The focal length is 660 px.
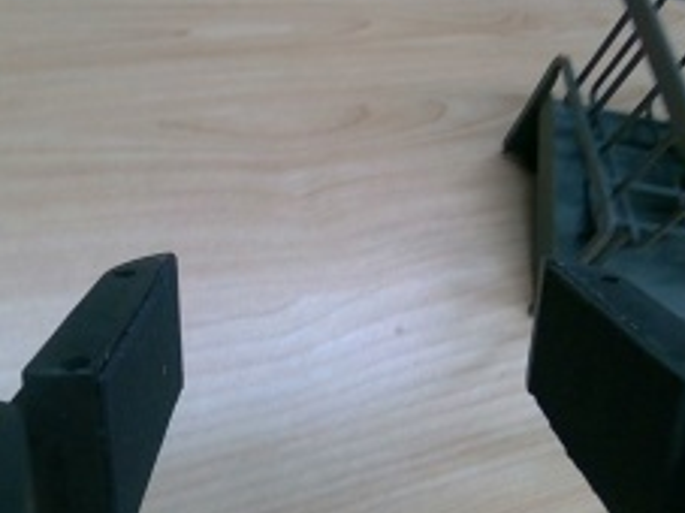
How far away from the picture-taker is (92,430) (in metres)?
0.072

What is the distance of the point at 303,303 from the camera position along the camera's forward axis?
0.251m

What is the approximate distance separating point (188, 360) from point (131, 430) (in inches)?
5.91

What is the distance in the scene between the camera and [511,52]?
37.5cm

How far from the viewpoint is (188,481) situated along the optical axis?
8.07 inches

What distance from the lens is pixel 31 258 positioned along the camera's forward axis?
230 mm

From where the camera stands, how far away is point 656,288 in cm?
27.7

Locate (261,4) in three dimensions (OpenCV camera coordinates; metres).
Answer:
(-0.043, -0.132, 0.341)

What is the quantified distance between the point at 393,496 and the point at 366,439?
21 millimetres

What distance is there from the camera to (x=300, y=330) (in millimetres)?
244

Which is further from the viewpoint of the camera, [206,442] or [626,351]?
[206,442]

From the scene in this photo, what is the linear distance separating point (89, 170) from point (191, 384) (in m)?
0.100

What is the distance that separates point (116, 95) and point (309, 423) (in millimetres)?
166

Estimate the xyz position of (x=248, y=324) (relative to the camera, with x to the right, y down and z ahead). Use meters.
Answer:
(-0.035, 0.025, 0.240)

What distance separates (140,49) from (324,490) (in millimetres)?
213

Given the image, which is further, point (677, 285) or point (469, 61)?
point (469, 61)

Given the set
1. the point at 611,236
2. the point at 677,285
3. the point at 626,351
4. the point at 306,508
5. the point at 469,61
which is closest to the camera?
the point at 626,351

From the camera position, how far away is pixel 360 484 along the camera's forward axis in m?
0.220

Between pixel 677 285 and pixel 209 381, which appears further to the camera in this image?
pixel 677 285

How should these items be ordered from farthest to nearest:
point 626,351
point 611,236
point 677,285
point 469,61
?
point 469,61
point 677,285
point 611,236
point 626,351

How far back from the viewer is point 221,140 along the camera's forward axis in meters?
0.284

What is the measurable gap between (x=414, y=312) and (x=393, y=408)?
42mm

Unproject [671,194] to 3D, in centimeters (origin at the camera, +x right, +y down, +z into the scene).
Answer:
(12.9, -2.4, 26.7)
